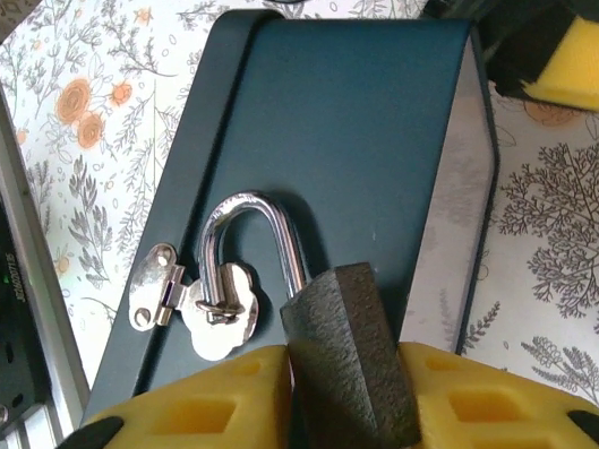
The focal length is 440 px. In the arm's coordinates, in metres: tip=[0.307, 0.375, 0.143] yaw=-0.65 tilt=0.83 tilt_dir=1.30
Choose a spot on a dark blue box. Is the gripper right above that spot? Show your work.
Dark blue box: at (345, 108)
Going straight down, the gripper lands at: (342, 364)
Gap right in the picture ~ 0.003 m
Gap up in the picture ~ 0.060 m
Picture right, in the arm's axes = (cos(yaw), sin(yaw)) = (cos(-0.65), sin(-0.65)) = (0.796, -0.605)
Picture up, in the arm's axes = (-sin(yaw), cos(yaw)) = (0.605, 0.796)
Move = gap right * picture right + gap up * picture up = 0.003 * (0.796, -0.605) + 0.060 * (0.605, 0.796) = (0.039, 0.046) m
Target = tip + move = (0.307, 0.375) + (0.039, 0.046) = (0.346, 0.421) m
Length of the move = sqrt(0.039**2 + 0.046**2) = 0.060 m
Lined up (within 0.02 m)? 0.060 >= 0.02, so no
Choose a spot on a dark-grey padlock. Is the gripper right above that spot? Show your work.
Dark-grey padlock: at (342, 350)
Going straight down, the gripper lands at: (342, 364)
Gap right in the picture ~ 0.009 m
Gap up in the picture ~ 0.004 m
Picture right, in the arm's axes = (cos(yaw), sin(yaw)) = (cos(-0.65), sin(-0.65)) = (0.796, -0.605)
Picture up, in the arm's axes = (-sin(yaw), cos(yaw)) = (0.605, 0.796)
Move = gap right * picture right + gap up * picture up = 0.009 * (0.796, -0.605) + 0.004 * (0.605, 0.796) = (0.010, -0.002) m
Target = tip + move = (0.307, 0.375) + (0.010, -0.002) = (0.317, 0.373) m
Length of the move = sqrt(0.010**2 + (-0.002)**2) = 0.010 m
Lined up (within 0.02 m)? 0.010 < 0.02, so yes
